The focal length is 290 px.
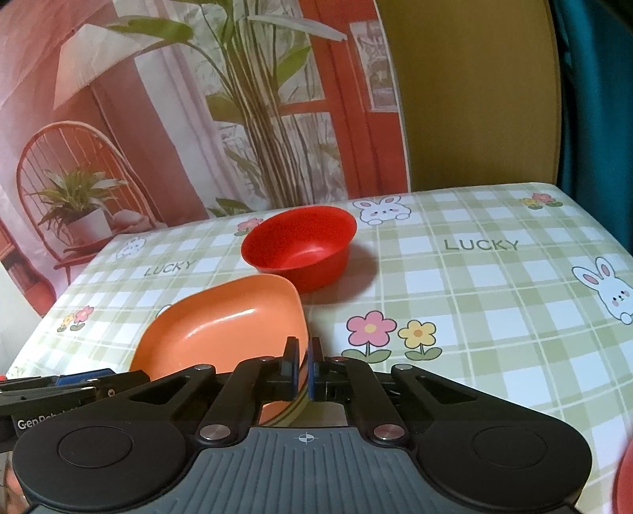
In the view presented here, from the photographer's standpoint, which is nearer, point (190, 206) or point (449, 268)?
point (449, 268)

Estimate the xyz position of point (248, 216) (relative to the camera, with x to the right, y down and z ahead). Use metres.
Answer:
(-0.098, -0.102, 0.494)

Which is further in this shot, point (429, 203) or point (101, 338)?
point (429, 203)

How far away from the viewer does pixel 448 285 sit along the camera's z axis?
25.9cm

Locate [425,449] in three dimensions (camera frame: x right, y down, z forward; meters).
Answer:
(0.024, 0.035, 0.048)

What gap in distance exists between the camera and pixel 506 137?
0.382 meters

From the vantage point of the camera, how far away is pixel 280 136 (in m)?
0.450

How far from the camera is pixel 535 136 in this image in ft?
1.168

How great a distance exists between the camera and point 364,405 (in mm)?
67

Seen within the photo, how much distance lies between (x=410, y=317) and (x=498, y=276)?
0.107m

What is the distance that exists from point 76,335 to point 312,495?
447mm

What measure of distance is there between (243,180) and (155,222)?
0.247 metres

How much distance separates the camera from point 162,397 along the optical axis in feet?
0.233

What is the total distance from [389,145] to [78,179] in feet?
2.137

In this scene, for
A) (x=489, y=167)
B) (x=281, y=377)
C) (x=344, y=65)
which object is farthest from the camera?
(x=489, y=167)

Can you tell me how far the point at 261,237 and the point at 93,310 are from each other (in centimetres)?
30.0

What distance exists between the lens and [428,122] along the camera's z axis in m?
0.401

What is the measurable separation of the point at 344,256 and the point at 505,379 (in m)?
0.179

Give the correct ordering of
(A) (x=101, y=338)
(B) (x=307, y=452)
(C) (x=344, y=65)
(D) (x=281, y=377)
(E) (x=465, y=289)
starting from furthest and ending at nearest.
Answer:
(C) (x=344, y=65) → (A) (x=101, y=338) → (E) (x=465, y=289) → (D) (x=281, y=377) → (B) (x=307, y=452)

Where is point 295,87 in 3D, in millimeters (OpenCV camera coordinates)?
(-17, -289, 389)

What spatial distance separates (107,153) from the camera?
0.464m

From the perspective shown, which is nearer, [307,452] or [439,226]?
[307,452]

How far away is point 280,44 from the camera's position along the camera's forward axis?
0.339 metres
